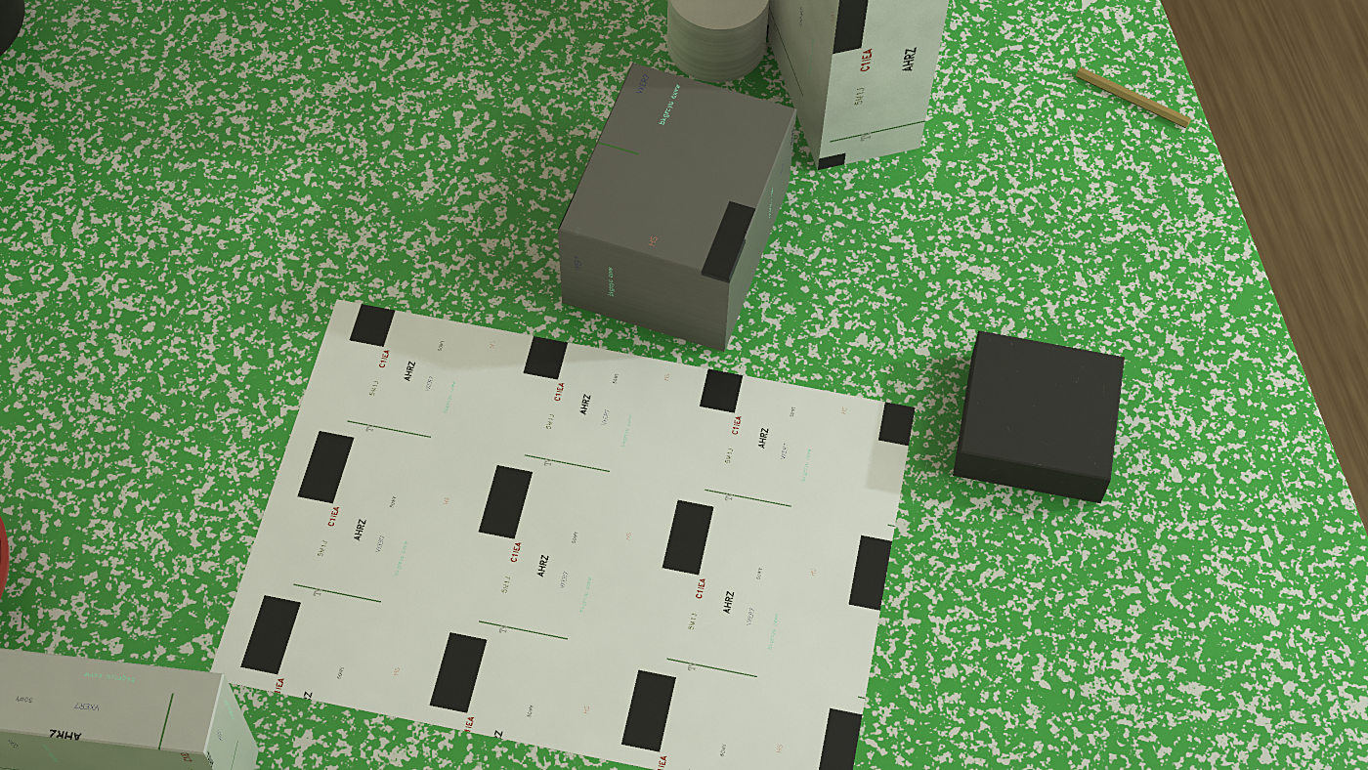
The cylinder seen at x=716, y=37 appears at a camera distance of 110.4 cm.
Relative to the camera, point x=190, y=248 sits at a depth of 107.7 cm.
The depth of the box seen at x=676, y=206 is 101.4 cm.
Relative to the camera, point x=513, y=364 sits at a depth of 104.7 cm.
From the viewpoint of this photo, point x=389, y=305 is 106.3 cm away.
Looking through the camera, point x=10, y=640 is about 96.9 cm away.
